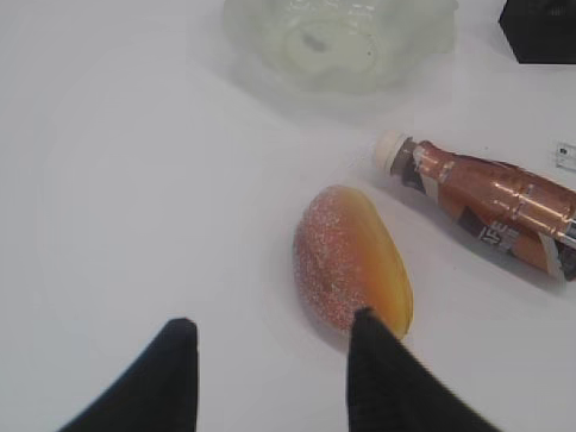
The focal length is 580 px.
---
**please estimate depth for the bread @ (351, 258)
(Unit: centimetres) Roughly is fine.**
Approximately 35 centimeters.

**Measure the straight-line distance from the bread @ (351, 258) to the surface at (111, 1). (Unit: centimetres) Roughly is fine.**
approx 41 centimeters

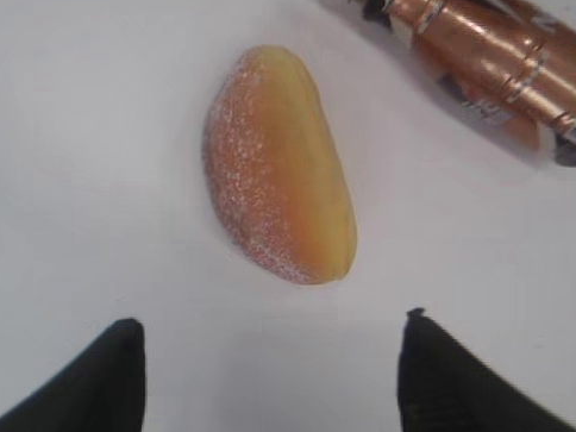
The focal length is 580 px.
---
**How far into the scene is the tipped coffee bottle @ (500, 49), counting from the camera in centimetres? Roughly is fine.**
28 centimeters or so.

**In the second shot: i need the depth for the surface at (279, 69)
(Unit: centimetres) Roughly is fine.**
About 26 centimeters.

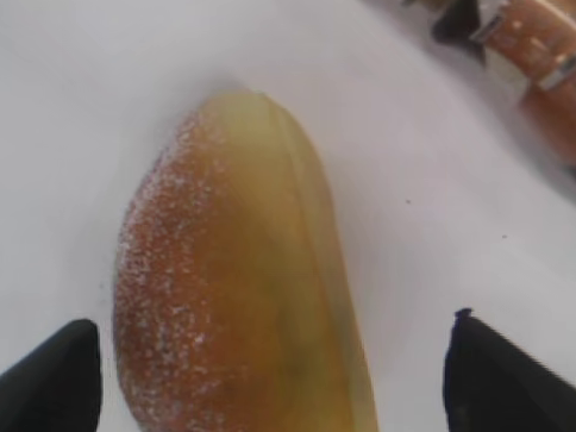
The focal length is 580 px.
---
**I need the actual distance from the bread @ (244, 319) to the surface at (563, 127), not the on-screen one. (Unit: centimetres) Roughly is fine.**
Around 9 centimeters, point to point.

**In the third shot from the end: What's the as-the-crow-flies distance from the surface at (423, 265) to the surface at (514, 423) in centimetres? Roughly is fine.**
The distance is about 12 centimeters.

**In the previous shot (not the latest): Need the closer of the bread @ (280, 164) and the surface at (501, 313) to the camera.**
The bread @ (280, 164).

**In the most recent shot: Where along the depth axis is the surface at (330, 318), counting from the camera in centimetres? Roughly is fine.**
Maybe 14 centimeters.

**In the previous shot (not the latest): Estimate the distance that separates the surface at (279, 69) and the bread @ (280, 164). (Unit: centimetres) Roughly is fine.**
Just about 5 centimeters.

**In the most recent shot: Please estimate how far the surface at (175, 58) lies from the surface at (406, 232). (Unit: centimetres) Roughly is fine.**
Close to 9 centimeters.

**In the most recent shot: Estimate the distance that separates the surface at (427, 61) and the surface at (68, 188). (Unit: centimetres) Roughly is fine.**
They're about 12 centimeters apart.

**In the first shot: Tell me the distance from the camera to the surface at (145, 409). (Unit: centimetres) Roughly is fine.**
Its depth is about 8 centimeters.

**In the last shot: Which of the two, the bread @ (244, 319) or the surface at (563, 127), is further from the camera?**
the surface at (563, 127)

